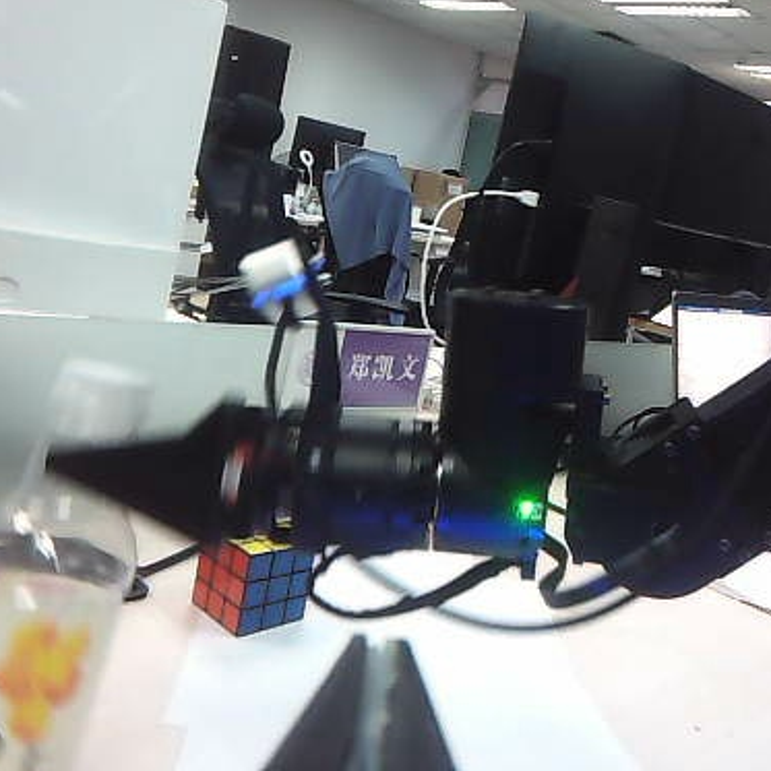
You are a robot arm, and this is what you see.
Would you say the bottle at (50, 569) is left or right of the gripper?

left

How far ahead of the fingertips, along the gripper's axis, is the bottle at (50, 569)?

~20.1 cm

